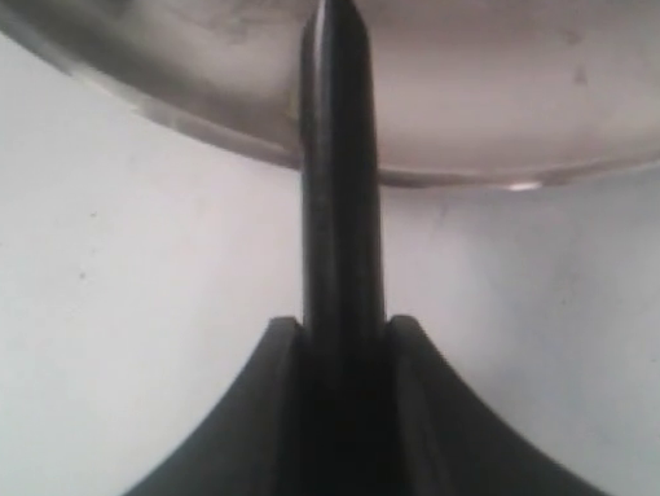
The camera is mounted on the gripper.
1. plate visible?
Yep
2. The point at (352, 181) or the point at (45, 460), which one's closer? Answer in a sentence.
That's the point at (352, 181).
